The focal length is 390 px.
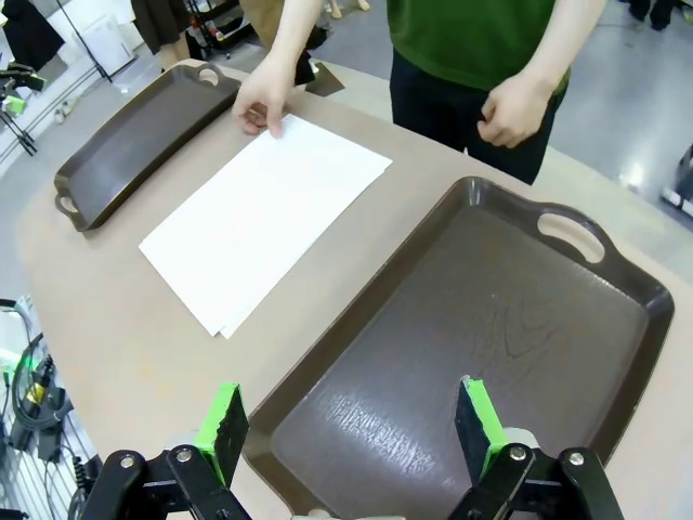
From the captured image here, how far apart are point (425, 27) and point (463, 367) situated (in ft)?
1.701

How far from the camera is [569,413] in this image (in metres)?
0.302

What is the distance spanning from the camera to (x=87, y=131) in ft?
9.028

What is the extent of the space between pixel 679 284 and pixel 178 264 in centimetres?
62.8

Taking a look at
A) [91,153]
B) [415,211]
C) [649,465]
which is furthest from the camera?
[91,153]

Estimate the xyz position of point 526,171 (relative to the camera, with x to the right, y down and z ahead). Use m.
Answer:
(0.386, -0.214, 0.766)

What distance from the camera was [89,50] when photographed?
293.6 centimetres

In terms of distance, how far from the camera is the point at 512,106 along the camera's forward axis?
0.436m

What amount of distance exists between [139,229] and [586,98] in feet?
6.983

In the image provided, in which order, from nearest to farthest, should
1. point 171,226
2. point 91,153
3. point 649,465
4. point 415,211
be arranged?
point 649,465, point 415,211, point 171,226, point 91,153

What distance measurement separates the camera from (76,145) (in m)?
2.683

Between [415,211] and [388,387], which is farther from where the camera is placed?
[415,211]

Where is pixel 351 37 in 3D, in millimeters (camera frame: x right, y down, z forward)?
(22, -1583, 2326)

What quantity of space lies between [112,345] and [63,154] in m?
3.314

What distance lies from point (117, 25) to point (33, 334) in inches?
155.48

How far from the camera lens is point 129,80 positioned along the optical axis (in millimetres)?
3052

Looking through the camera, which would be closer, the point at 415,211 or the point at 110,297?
the point at 415,211

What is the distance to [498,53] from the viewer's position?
1.681 feet

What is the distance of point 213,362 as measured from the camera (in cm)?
40.9

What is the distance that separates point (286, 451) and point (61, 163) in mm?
3481

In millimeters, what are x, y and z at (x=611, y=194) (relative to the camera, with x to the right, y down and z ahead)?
(1111, -324, 1368)

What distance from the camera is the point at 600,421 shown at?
0.289 m

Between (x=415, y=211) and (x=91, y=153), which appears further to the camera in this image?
(x=91, y=153)
